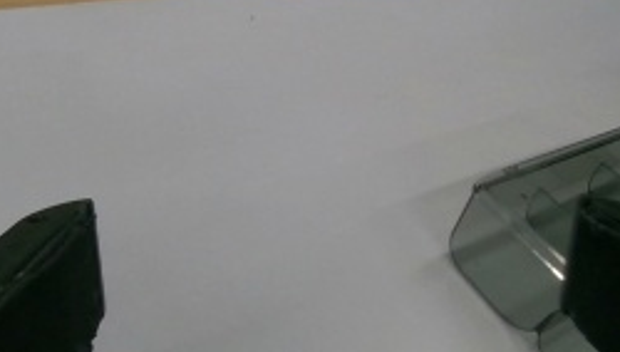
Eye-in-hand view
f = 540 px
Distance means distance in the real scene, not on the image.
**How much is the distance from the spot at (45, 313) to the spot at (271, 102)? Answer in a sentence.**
It comes to 29.2 cm.

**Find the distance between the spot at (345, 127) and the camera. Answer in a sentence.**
The spot at (345, 127) sits about 35.0 cm away.

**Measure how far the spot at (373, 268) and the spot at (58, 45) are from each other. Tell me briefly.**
Roughly 25.7 cm.

